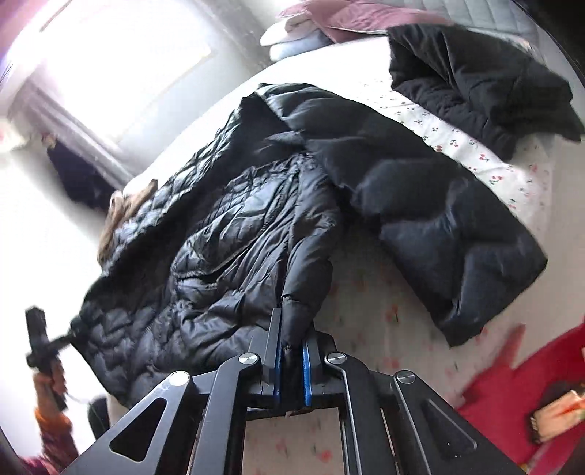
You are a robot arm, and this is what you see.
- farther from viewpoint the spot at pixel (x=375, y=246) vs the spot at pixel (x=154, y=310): The spot at pixel (x=154, y=310)
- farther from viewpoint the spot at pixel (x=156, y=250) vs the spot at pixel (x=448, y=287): The spot at pixel (x=156, y=250)
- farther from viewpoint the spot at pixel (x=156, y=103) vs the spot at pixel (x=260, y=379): The spot at pixel (x=156, y=103)
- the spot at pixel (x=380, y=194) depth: 5.9 in
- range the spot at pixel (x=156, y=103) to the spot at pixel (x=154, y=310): 102.7 in
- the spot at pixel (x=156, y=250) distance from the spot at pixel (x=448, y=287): 16.2 in
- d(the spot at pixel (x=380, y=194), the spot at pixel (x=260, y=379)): 5.5 in
